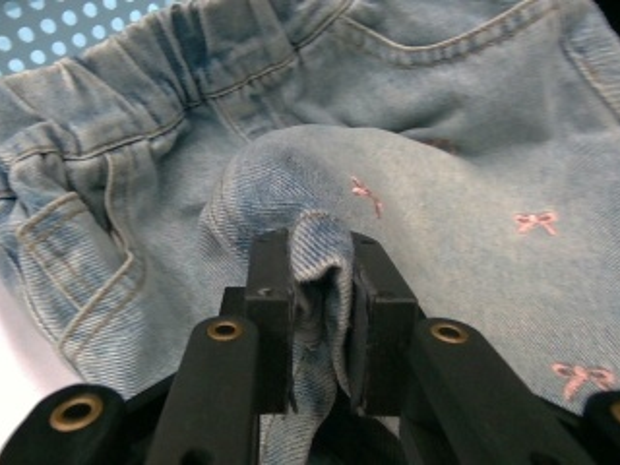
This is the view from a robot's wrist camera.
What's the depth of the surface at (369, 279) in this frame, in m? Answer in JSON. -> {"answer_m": 0.080}
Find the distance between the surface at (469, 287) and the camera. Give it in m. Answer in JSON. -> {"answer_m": 0.169}
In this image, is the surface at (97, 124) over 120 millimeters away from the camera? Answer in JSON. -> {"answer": true}
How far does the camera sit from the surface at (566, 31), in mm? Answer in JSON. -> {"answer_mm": 198}
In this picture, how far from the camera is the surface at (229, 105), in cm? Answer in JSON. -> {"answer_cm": 21.8}
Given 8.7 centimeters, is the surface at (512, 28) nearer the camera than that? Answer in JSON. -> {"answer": false}
